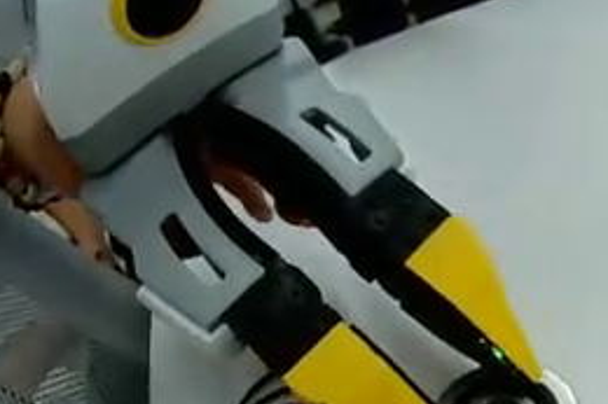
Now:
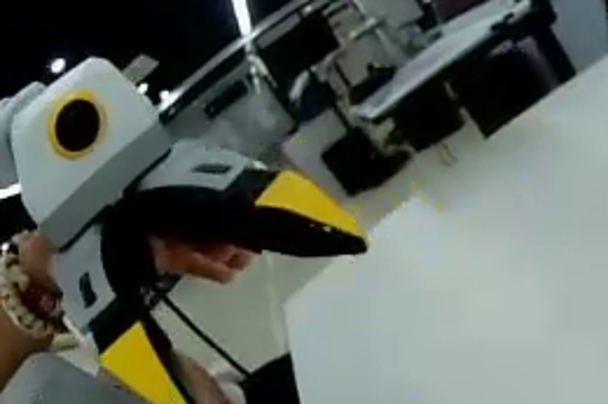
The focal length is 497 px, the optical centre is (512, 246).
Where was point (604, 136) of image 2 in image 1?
[527, 46]
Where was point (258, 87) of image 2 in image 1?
out of view
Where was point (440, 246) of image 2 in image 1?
hidden
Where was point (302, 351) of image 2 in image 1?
hidden
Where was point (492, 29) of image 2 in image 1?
out of view
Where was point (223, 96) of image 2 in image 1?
out of view
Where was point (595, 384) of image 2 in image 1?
hidden
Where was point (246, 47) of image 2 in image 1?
out of view
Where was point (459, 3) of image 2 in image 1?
out of view
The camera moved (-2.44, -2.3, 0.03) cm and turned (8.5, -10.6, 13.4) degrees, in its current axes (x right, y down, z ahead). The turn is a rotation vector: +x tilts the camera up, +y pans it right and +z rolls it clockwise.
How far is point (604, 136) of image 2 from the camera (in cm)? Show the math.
Same point in image 1: (527, 46)
Lens distortion: too large to triangulate
Depth ≈ 40.5 cm
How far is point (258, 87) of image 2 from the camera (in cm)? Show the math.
Same point in image 1: out of view, so can't triangulate
Depth ≈ 355.4 cm
